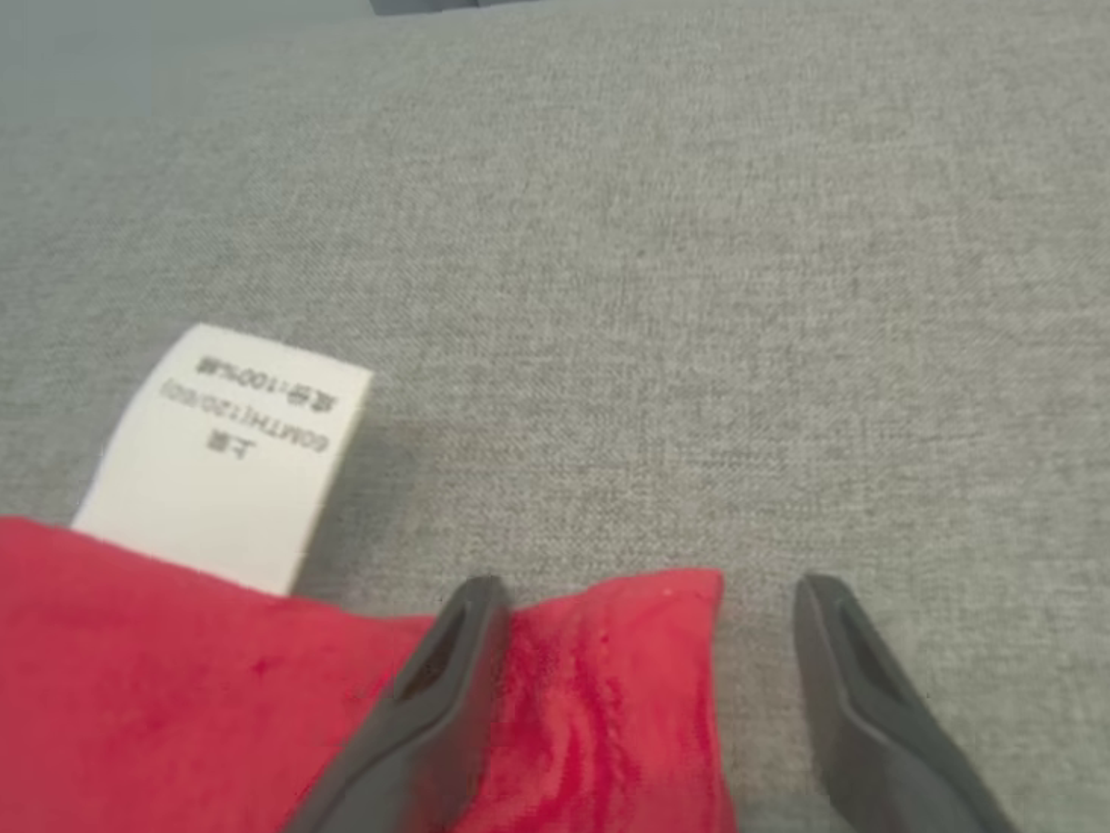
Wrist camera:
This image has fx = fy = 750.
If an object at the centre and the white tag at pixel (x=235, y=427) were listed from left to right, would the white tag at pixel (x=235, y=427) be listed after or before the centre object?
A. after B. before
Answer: B. before
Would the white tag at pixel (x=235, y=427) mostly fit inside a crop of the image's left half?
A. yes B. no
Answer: A. yes
